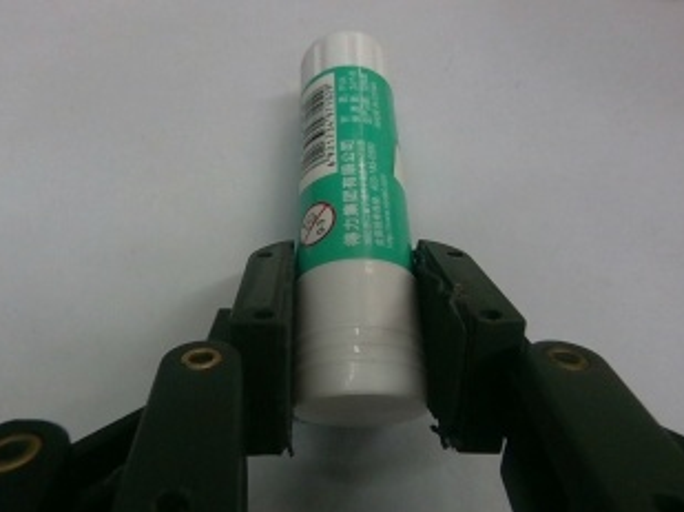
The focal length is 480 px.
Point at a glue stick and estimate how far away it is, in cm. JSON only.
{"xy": [357, 369], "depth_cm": 7.4}
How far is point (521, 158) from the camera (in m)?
0.138
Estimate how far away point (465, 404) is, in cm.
7.1
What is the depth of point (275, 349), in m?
0.070
